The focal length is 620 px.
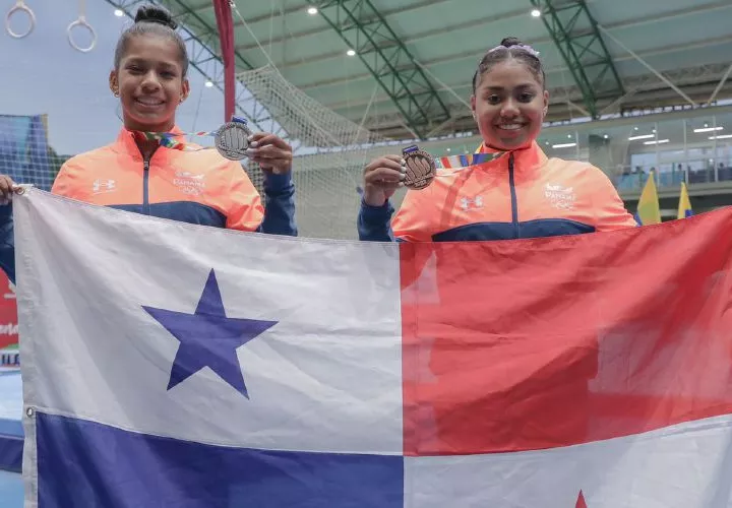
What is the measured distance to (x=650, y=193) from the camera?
8.10m

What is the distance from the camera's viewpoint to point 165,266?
1676 millimetres

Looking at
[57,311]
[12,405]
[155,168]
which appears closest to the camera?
[57,311]

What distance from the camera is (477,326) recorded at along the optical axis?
1.69 m

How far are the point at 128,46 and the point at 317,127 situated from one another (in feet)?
27.4

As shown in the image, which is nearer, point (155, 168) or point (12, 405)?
point (155, 168)

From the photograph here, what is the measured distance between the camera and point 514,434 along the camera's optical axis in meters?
1.61

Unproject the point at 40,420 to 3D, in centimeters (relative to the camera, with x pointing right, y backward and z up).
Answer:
(-80, -154, -41)

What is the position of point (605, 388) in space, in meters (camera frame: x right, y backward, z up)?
(0.63, -1.65, -0.36)

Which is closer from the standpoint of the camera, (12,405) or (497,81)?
(497,81)

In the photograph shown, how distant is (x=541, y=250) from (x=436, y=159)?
1.28 ft

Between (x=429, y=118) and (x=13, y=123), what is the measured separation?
44.3ft

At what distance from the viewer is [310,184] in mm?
10617

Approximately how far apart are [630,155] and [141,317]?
1679 cm

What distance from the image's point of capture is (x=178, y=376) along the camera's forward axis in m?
1.61

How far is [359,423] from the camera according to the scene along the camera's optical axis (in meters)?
1.62

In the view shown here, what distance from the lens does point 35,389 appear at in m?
1.55

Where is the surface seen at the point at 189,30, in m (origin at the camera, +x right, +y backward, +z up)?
(-4.47, -15.82, 5.66)

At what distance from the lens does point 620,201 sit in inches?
75.7

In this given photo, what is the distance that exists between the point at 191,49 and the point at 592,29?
31.2 ft

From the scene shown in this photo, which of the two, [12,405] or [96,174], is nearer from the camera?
[96,174]

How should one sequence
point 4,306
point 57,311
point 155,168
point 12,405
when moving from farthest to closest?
point 4,306, point 12,405, point 155,168, point 57,311

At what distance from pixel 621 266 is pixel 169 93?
1405mm
